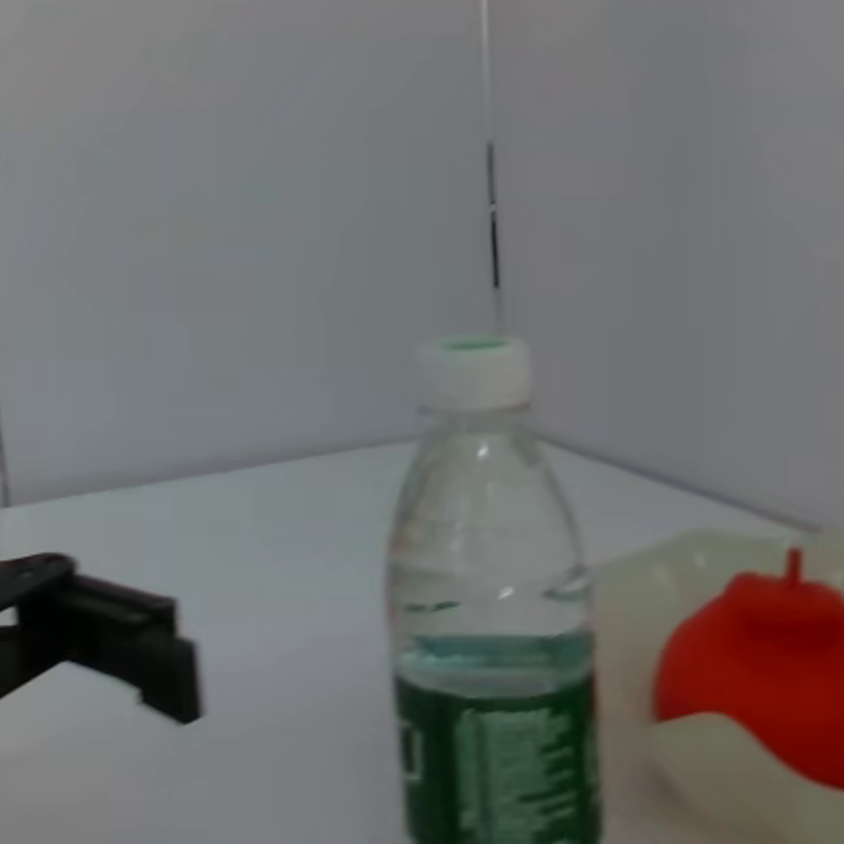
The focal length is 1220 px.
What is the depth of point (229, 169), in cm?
90.5
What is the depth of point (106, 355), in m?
0.903
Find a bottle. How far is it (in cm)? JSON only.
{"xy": [482, 624], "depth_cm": 34.9}
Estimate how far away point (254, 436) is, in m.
0.945
